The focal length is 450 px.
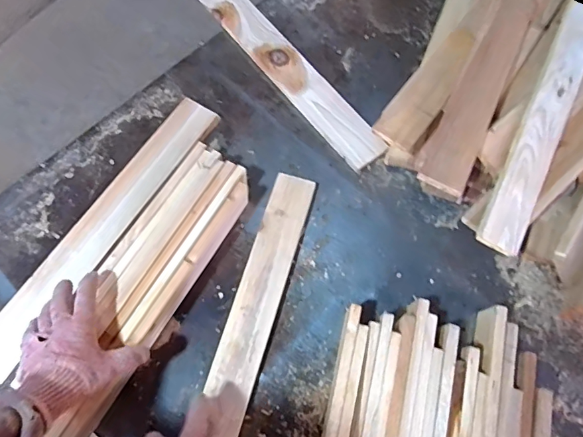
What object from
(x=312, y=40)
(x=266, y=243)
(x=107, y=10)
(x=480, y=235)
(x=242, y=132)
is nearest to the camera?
(x=480, y=235)

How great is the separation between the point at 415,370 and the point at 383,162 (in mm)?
331

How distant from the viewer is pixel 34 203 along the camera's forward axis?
27.33 inches

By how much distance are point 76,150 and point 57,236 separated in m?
0.14

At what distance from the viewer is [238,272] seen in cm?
66.1

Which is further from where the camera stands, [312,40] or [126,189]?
[312,40]

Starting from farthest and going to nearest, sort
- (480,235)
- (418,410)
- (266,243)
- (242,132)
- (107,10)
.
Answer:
(107,10) → (242,132) → (266,243) → (480,235) → (418,410)

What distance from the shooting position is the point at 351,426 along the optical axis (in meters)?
0.53

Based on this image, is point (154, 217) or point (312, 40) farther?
point (312, 40)

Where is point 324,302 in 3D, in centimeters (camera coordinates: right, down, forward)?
(4.9, 12.4, 64.9)

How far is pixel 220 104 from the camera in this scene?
2.514ft

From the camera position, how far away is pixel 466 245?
2.230ft

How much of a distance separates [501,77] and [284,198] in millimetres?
360

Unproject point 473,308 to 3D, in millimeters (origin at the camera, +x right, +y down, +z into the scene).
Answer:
(265, 131, 648)

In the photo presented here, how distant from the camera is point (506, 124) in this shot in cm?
63.8

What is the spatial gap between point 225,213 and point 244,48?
327 mm

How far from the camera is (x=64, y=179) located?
71.1cm

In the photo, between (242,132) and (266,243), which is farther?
(242,132)

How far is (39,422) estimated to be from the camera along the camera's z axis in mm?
423

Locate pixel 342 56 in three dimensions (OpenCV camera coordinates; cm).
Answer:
(9.2, -29.2, 81.9)

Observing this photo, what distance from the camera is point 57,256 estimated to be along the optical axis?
2.129 ft

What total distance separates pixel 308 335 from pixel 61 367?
315mm

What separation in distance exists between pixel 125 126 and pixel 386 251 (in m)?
0.47
